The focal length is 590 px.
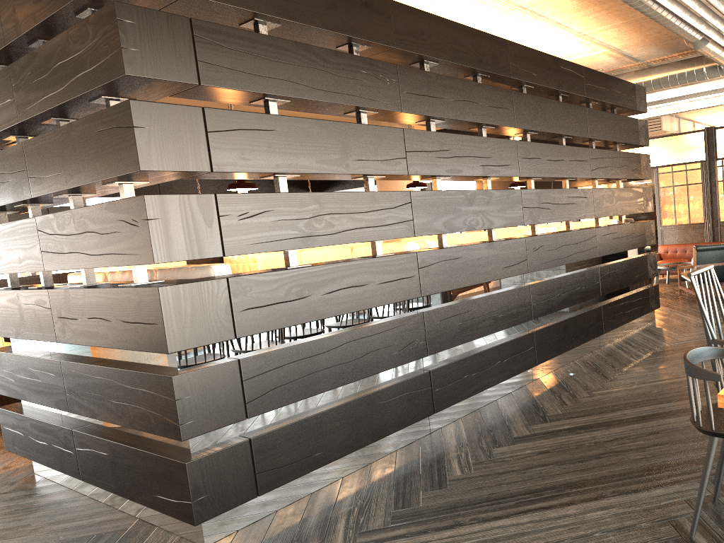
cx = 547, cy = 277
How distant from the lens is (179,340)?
8.33 feet

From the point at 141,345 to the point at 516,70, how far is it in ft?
10.6

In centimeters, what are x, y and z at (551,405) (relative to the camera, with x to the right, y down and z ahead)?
(2, 92, 423)

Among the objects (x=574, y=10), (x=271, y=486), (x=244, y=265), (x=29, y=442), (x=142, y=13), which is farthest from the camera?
(x=244, y=265)

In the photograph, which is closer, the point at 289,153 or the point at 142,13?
the point at 142,13

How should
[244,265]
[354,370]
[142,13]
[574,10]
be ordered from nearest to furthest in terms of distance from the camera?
1. [142,13]
2. [354,370]
3. [574,10]
4. [244,265]

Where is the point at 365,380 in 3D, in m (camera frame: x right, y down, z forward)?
(-1.07, 0.60, 3.44)

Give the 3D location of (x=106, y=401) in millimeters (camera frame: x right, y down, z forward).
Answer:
(-2185, 616, 2910)

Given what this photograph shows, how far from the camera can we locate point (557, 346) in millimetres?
5128

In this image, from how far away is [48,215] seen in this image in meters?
2.99

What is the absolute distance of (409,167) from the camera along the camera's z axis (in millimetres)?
3688

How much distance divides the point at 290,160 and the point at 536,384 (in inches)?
103

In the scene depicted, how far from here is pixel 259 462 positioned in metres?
2.83

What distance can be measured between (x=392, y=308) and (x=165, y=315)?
131cm

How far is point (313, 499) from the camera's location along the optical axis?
120 inches

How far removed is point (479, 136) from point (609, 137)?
6.99ft

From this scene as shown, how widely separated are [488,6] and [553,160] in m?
1.35

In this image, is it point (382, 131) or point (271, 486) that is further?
point (382, 131)

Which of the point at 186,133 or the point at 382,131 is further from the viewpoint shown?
the point at 382,131

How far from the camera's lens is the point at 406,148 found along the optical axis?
367cm

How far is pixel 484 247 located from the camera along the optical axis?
430cm

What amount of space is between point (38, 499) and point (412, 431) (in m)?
2.11

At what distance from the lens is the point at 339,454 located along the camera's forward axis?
3.21 m
